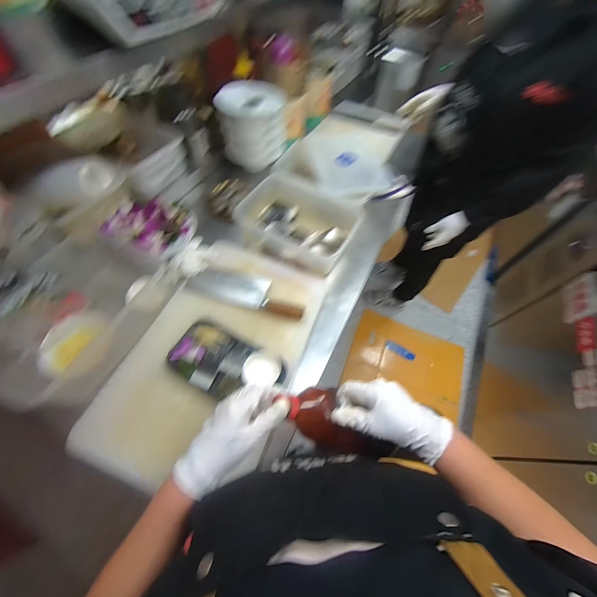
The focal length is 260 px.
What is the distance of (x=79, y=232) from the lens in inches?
22.85

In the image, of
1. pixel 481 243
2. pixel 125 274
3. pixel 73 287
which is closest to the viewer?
pixel 73 287

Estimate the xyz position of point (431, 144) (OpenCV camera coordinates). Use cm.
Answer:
(44.7, -51.8, 86.1)

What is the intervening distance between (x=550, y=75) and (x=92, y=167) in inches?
40.92

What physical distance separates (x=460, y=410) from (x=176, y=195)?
157.6 cm

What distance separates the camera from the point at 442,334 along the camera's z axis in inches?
59.09

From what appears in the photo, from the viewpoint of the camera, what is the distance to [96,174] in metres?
0.586

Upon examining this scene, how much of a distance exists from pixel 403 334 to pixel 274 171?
1137 mm

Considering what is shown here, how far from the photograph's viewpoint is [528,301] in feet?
4.088

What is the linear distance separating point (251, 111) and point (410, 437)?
90.6cm

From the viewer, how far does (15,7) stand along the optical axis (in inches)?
16.52

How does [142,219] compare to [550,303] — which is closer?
[142,219]

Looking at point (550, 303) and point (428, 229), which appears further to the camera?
point (550, 303)

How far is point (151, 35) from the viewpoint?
0.511m

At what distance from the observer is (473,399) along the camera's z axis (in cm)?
132.7

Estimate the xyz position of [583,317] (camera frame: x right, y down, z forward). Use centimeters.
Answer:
(98.3, 6.5, 88.5)

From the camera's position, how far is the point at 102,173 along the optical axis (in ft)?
1.960

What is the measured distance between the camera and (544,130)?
23.92 inches

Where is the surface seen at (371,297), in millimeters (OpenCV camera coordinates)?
(435, -7, 1537)

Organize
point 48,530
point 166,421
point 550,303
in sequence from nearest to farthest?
point 166,421 → point 48,530 → point 550,303

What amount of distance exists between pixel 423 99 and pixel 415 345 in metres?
1.131

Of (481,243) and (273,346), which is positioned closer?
(273,346)

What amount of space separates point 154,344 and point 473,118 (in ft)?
3.356
